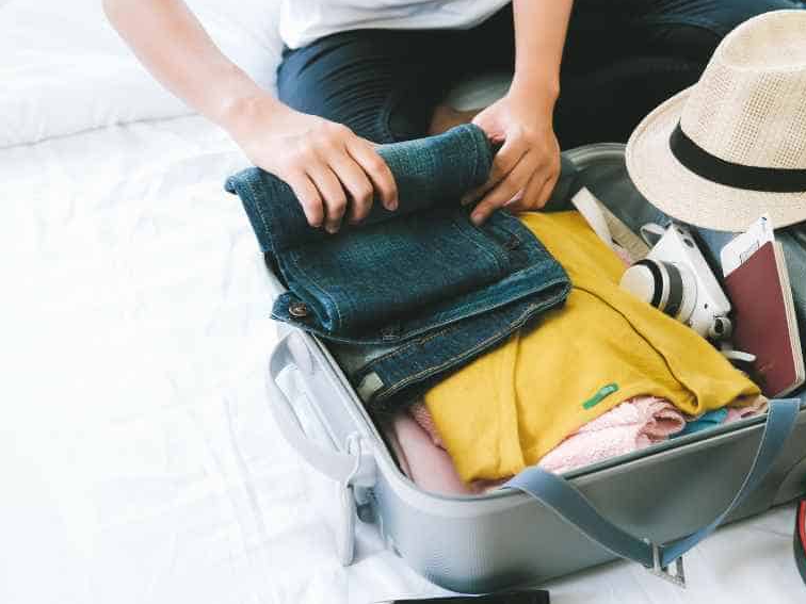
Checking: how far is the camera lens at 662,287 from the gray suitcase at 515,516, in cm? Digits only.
26.3
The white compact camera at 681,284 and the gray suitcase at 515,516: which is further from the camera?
white compact camera
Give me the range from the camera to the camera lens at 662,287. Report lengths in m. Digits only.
1.205
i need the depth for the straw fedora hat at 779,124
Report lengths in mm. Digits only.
1225
